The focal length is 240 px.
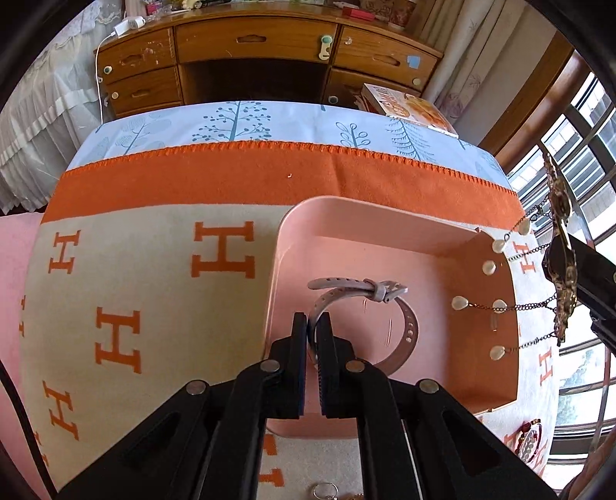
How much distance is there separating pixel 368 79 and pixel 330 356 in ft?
2.714

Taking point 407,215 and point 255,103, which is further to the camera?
point 255,103

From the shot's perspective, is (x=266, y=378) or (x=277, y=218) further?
(x=277, y=218)

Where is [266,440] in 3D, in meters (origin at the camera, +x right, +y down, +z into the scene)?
(-0.025, 0.112, 0.115)

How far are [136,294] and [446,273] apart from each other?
24.5 centimetres

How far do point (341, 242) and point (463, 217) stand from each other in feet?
0.497

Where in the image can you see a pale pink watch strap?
(358,289)

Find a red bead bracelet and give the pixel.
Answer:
[529, 439]

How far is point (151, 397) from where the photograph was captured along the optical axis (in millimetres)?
112

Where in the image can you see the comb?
(566, 296)

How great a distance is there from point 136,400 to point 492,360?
0.262 meters

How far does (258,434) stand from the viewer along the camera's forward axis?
48 mm

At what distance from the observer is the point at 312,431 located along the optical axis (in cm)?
8.8

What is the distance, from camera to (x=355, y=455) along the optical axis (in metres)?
0.116

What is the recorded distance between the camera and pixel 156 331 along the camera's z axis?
131 mm

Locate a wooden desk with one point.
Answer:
(262, 42)

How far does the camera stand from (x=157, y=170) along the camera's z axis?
0.178 m

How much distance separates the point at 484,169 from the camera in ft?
0.873

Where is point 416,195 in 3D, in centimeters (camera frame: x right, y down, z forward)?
(10.8, -6.4, 20.8)

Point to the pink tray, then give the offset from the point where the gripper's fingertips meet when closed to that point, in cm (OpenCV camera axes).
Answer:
[370, 215], offset (4.0, -6.3, 1.3)

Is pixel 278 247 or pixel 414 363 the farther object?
pixel 414 363

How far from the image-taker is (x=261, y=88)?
0.693 metres
